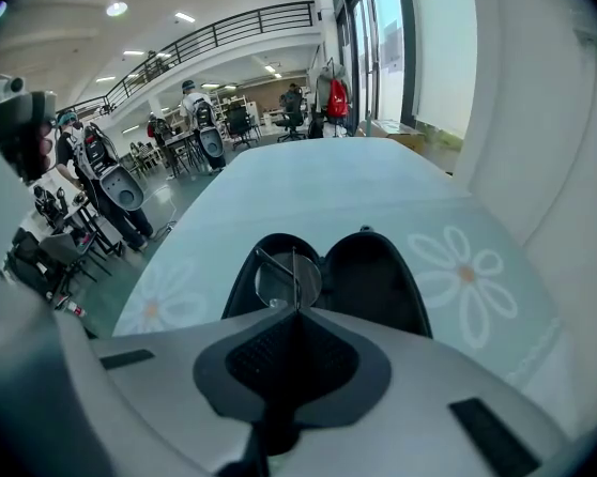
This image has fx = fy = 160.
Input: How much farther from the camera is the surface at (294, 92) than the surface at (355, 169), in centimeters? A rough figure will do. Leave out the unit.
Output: 248
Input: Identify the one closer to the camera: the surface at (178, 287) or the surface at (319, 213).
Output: surface at (178, 287)
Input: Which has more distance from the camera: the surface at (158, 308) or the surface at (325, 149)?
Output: surface at (325, 149)
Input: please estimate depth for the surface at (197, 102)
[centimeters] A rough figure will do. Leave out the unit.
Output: 200
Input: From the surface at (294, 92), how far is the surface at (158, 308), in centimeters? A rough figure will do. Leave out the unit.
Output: 427
